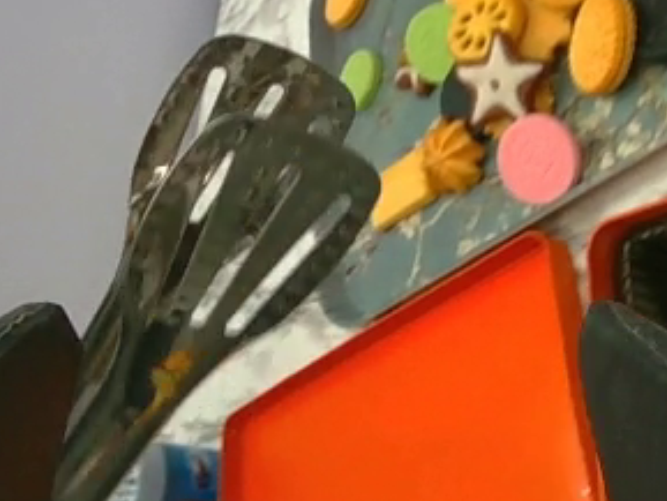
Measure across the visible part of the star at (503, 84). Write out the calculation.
Actual size ≈ 3.9 cm
Opposite edges: (491, 42), (513, 117)
Apparent size = √((513 - 491)² + (117 - 42)²) = 78 px
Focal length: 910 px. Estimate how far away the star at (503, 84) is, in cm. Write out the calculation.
Depth = focal length · actual size / apparent size = 910 · 3.9 / 78 = 45.5 cm
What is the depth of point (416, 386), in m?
0.498
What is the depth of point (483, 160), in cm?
49.3
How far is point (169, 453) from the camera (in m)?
0.636
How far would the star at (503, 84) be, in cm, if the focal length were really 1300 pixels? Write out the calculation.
Depth = focal length · actual size / apparent size = 1300 · 3.9 / 78 = 65.0 cm
